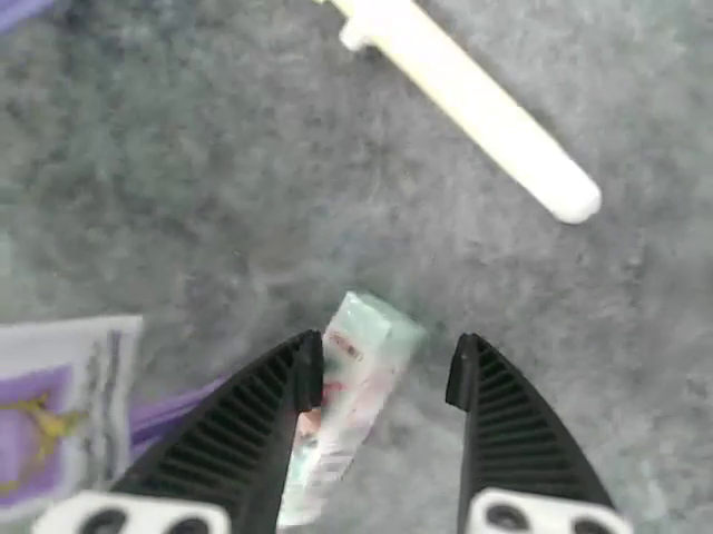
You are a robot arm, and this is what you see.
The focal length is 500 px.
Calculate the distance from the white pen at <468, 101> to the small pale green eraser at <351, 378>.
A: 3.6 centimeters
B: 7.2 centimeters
B

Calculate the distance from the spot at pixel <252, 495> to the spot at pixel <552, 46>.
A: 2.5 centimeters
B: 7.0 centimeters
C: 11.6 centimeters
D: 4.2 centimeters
C

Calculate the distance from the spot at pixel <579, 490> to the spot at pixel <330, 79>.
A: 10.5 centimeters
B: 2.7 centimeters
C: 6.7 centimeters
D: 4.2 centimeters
A

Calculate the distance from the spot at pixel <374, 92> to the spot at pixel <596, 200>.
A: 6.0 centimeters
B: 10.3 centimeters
A

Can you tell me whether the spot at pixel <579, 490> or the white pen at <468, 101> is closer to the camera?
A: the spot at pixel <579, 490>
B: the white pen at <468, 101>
A

